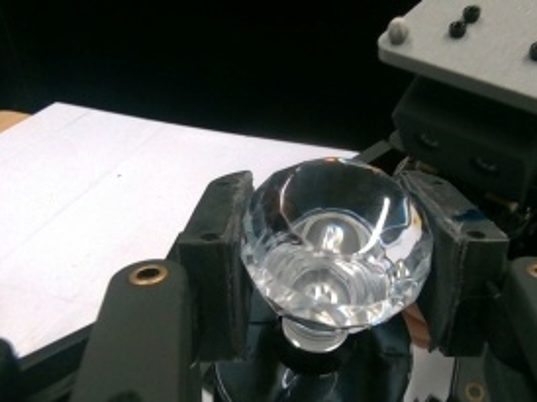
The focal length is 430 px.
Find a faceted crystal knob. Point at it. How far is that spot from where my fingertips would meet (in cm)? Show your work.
Where the fingertips would meet: at (323, 217), depth ≈ 10.8 cm
Faceted crystal knob: at (336, 236), depth ≈ 7.8 cm
Ahead = object depth - fingertip depth = 7.8 - 10.8 = -3.0 cm
Right of the fingertips ≈ 0.1 cm
Down from the fingertips ≈ 0.5 cm
Total distance = sqrt(ahead^2 + right^2 + down^2) = sqrt((-3.0)^2 + 0.1^2 + 0.5^2) = 3.0 cm
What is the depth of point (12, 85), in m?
1.117
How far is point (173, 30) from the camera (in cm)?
86.6
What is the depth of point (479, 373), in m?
0.122
